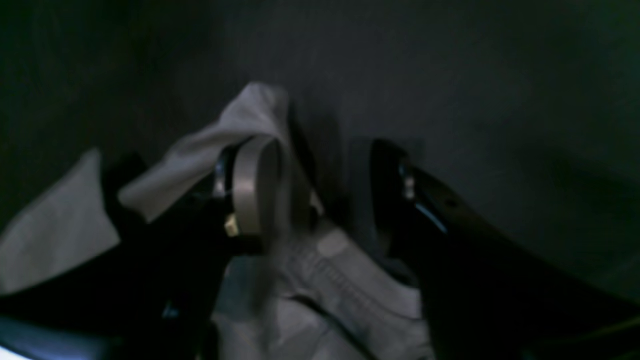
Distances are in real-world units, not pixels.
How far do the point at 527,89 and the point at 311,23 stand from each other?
117 mm

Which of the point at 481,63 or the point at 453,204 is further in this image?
the point at 481,63

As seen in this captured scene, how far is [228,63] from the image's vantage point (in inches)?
5.53

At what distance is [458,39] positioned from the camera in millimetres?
137

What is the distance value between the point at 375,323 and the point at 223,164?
137 millimetres

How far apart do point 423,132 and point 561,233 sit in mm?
104

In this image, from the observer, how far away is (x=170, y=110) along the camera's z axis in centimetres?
14.6

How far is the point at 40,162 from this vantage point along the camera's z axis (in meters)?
0.152

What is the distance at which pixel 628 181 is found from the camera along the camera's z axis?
15.3 cm

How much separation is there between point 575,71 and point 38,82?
28.1cm

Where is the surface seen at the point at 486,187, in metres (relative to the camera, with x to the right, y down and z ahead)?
(0.093, 0.004, 0.154)

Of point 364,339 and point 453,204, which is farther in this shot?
point 364,339

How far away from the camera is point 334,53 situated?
0.139 metres

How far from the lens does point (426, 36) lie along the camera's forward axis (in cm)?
13.7

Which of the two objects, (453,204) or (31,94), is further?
(31,94)

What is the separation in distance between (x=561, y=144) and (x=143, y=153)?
22.9 cm

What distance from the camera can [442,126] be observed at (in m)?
0.147

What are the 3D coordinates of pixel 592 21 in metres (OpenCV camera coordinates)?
(0.135, -0.079, 0.134)

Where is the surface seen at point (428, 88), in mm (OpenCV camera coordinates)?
(56, -48, 143)

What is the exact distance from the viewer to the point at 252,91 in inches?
5.38

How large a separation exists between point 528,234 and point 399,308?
0.087 metres
